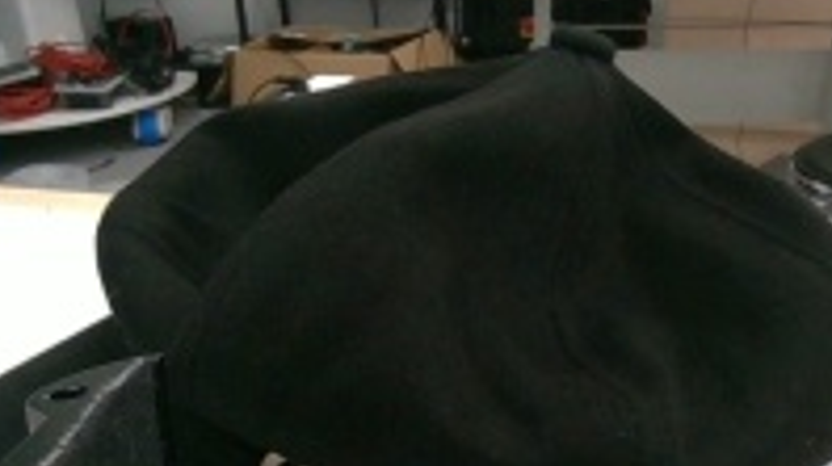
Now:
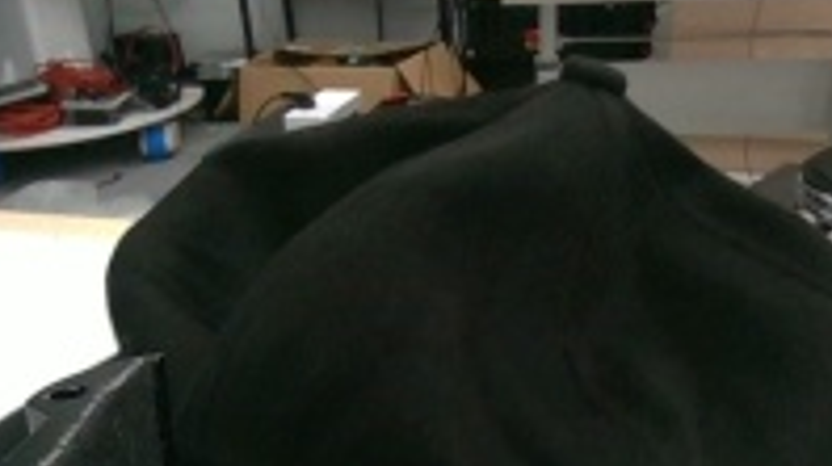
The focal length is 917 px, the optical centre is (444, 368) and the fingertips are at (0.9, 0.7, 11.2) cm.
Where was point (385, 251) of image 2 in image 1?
[371, 204]
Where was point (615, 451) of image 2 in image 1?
[598, 405]
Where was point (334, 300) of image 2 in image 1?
[320, 250]
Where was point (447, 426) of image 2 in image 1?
[432, 377]
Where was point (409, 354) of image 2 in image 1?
[394, 305]
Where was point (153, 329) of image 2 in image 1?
[140, 282]
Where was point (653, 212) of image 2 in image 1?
[639, 178]
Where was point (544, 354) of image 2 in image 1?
[529, 313]
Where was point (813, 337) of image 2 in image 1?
[794, 301]
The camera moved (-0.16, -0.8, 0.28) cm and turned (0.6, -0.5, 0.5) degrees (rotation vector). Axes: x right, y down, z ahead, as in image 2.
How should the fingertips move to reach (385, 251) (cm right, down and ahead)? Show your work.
Same point in image 1: (371, 204)
Lens distortion: small
Without the rotation = (371, 204) rotated by (-0.6, 0.5, -0.5) degrees = (378, 215)
Shift in y = 215 - 251 = -36 px
Pixels from centre = 215 - 368 = -153 px
Depth = (focal length · move down - pixels from centre · move ahead) / shift = (917 · (-0.8) - (-153) · 0.28) / (-36) = (-733.6 - (-42.84)) / (-36) = -690.76 / (-36) = 19.2 cm
Right of the camera = (x - centre x) · depth / focal length = (385 - 444) · 19.2 / 917 = -1.2 cm
Down from the camera = (y - centre y) · depth / focal length = (251 - 368) · 19.2 / 917 = -2.4 cm
From the fingertips = (right, down, depth) - fingertips = (-1.2, -2.4, 19.2) - (0.9, 0.7, 11.2) = (-2.1, -3.1, 8.0) cm
Would closing now pinch that exact spot? no
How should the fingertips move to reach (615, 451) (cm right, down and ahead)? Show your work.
Same point in image 1: (598, 405)
Lens distortion: small
Without the rotation = (598, 405) rotated by (-0.6, 0.5, -0.5) degrees = (607, 413)
Shift in y = 413 - 451 = -38 px
Pixels from centre = 413 - 368 = 45 px
Depth = (focal length · move down - pixels from centre · move ahead) / shift = (917 · (-0.8) - 45 · 0.28) / (-38) = (-733.6 - 12.6) / (-38) = -746.2 / (-38) = 19.6 cm
Right of the camera = (x - centre x) · depth / focal length = (615 - 444) · 19.6 / 917 = 3.7 cm
Down from the camera = (y - centre y) · depth / focal length = (451 - 368) · 19.6 / 917 = 1.8 cm
From the fingertips = (right, down, depth) - fingertips = (3.7, 1.8, 19.6) - (0.9, 0.7, 11.2) = (2.8, 1.1, 8.4) cm
Would closing now pinch that exact spot? no
